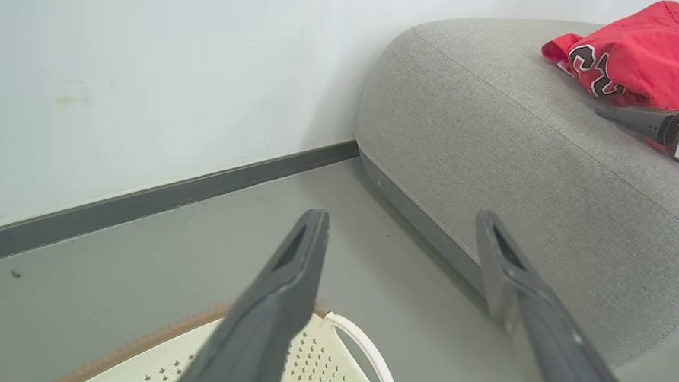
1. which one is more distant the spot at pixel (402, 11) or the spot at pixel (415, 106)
the spot at pixel (402, 11)
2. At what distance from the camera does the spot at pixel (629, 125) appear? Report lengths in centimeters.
37.6 centimetres
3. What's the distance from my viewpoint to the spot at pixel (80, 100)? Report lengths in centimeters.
45.8 centimetres
